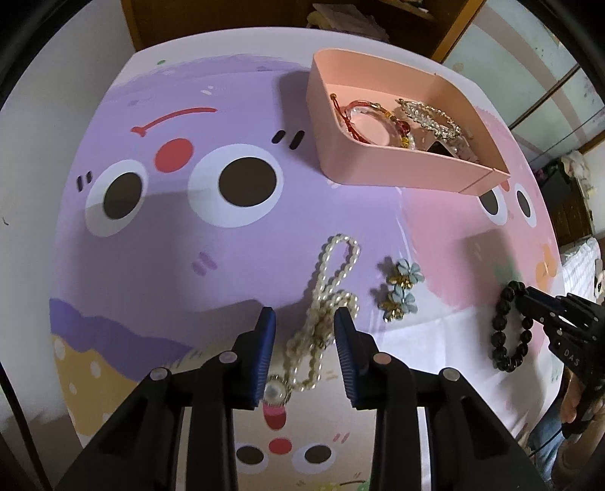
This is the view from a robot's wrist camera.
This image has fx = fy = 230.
(1) i need the depth for pixel [230, 189]
Use a full sentence.
Solution: The estimated depth of pixel [230, 189] from the camera is 14.5 cm.
(2) Give me the range from the camera to pixel [473, 184]. Use a full sentence.
Solution: The camera depth at pixel [473, 184] is 15.9 cm.
(3) Can you tell how much farther the camera is from pixel [318, 277] than from pixel [374, 366]? Use a full sentence.
Solution: The range offset of pixel [318, 277] beyond pixel [374, 366] is 6.6 cm.
(4) how far is pixel [230, 189] from pixel [318, 277] in real life
Use a full sentence.
Solution: The straight-line distance between pixel [318, 277] and pixel [230, 189] is 8.1 cm.
(5) Camera-to-pixel [324, 126] range? Use a full sentence.
Solution: In camera coordinates, pixel [324, 126] has a depth of 13.9 cm.
(6) Please report the distance between the lens and pixel [430, 255]. Use a full sentence.
Solution: The camera sees pixel [430, 255] at a depth of 15.7 cm.
(7) distance camera pixel [163, 181]
Use a full sentence.
Solution: The distance from the camera to pixel [163, 181] is 14.0 cm.
(8) distance from pixel [430, 255] to pixel [473, 184]? Use a full sentence.
Solution: In the real scene, pixel [430, 255] and pixel [473, 184] are separated by 8.5 cm, point to point.
